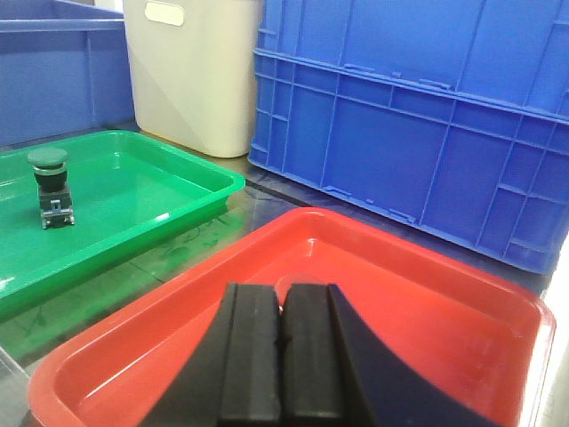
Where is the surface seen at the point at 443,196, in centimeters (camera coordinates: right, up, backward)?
(17.8, 0.4, -49.8)

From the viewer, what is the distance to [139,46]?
0.661 m

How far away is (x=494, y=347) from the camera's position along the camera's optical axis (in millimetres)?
364

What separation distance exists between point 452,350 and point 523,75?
261mm

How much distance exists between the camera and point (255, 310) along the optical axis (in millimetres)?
98

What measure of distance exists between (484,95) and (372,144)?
0.437 feet

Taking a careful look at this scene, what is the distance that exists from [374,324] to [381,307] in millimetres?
25

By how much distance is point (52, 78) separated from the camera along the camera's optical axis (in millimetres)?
650

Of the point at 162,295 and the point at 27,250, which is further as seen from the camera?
the point at 27,250

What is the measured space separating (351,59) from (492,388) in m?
0.364

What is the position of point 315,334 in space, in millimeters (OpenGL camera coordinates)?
(6, -29, -94)

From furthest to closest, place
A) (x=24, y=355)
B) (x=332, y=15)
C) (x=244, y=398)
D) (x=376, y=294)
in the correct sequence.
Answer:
1. (x=332, y=15)
2. (x=376, y=294)
3. (x=24, y=355)
4. (x=244, y=398)

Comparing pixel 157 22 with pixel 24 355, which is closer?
pixel 24 355

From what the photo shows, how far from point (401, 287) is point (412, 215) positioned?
0.431ft

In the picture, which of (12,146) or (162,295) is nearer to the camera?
(162,295)

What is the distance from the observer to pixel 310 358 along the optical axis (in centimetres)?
8.6

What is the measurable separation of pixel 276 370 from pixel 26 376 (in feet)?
0.961

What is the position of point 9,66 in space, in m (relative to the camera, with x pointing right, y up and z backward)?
(-0.371, 0.180, -0.595)

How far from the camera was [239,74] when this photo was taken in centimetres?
60.8

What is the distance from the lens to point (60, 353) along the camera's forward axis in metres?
0.277

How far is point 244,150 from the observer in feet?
2.232

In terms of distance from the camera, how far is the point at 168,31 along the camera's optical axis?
24.21 inches

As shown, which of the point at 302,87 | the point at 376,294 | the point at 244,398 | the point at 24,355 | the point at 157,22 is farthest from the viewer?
the point at 157,22
